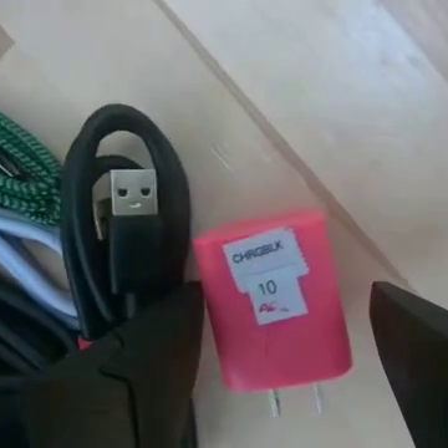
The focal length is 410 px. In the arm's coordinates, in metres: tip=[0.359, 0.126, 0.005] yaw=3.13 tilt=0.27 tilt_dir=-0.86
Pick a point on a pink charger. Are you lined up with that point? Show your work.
Pink charger: at (271, 303)
Spot straight below the gripper: (289, 295)
Error right in the image ~ -0.003 m
Error up in the image ~ 0.003 m
Image right, in the arm's axes = (cos(yaw), sin(yaw)) = (cos(3.13), sin(3.13)) = (-1.000, 0.012)
Image up, in the arm's axes = (-sin(yaw), cos(yaw)) = (-0.012, -1.000)
Move = error right * image right + error up * image up = -0.003 * (-1.000, 0.012) + 0.003 * (-0.012, -1.000) = (0.003, -0.003) m
Target = tip + move = (0.359, 0.126) + (0.003, -0.003) = (0.362, 0.123) m
Length of the move = sqrt(0.003**2 + (-0.003)**2) = 0.004 m
Lined up (within 0.02 m)? 0.004 < 0.02, so yes
